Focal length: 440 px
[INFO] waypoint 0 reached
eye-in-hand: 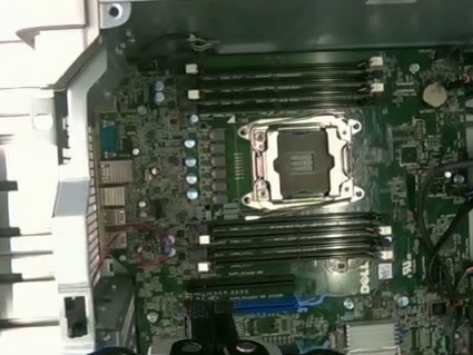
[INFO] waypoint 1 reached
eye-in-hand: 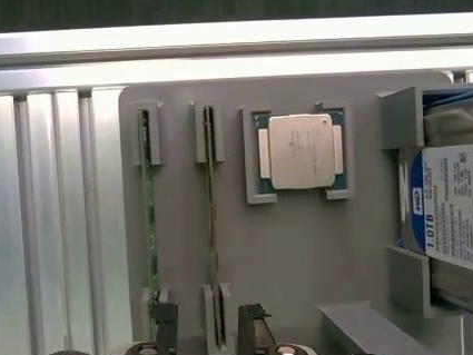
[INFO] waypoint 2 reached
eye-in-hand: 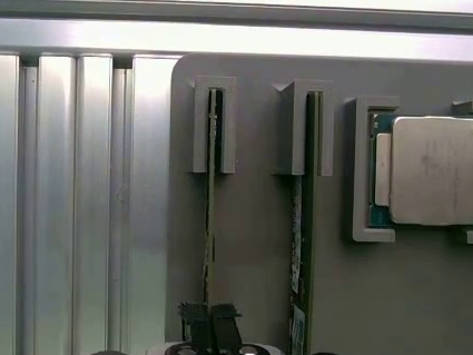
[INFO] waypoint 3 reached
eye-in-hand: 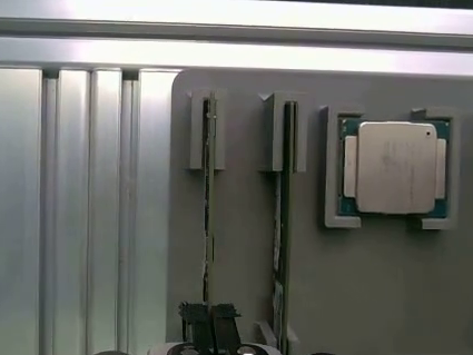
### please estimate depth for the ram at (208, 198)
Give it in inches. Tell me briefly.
Looks like 8.2 in.

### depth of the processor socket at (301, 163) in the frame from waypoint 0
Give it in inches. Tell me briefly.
Approximately 14.5 in.

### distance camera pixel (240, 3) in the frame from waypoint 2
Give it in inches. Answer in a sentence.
It's about 7.5 in away.

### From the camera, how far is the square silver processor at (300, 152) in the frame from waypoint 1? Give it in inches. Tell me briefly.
10.3 in, roughly.

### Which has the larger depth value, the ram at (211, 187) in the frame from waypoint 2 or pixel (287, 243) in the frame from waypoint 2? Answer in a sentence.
It's pixel (287, 243) in the frame from waypoint 2.

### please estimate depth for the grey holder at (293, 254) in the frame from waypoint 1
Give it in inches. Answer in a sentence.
It's 10.8 in away.

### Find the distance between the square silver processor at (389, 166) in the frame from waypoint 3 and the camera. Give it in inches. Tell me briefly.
8.4 in or so.

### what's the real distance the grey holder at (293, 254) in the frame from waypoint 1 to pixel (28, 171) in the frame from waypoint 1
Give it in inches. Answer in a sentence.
That's roughly 6.8 in.

